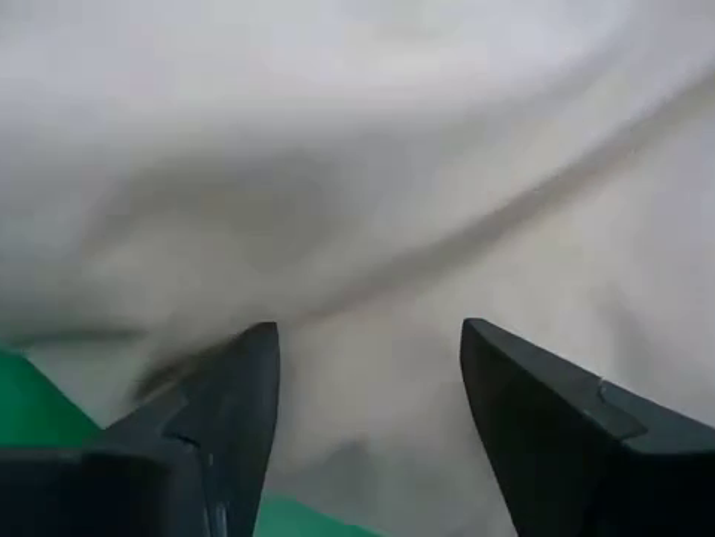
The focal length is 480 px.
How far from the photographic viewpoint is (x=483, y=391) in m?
0.094

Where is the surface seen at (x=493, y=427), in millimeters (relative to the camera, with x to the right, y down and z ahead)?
(25, 29, 91)

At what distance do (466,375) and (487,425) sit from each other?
13mm

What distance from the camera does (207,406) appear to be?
0.212 ft

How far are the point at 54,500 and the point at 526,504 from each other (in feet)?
0.236

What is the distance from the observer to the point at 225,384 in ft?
0.236

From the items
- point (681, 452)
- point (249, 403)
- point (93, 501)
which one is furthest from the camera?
point (249, 403)

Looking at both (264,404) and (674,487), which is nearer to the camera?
(674,487)

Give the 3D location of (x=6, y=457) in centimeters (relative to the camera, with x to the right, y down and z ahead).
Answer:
(-2.5, 1.3, 3.2)

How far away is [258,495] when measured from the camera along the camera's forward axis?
0.085 metres

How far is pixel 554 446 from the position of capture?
0.072 metres

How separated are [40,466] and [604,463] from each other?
0.201 feet

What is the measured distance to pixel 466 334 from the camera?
0.338ft

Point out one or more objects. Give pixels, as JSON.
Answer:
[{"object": "beige cloth", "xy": [335, 149]}]

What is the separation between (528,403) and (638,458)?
0.074ft

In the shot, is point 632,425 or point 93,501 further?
point 632,425

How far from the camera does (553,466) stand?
72 millimetres

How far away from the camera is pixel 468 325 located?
0.103 metres
